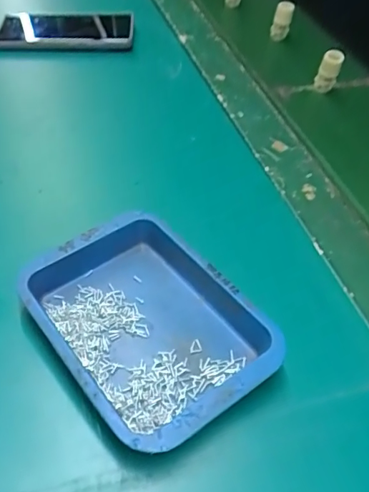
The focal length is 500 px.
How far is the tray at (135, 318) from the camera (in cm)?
32.9
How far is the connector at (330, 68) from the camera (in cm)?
53.8
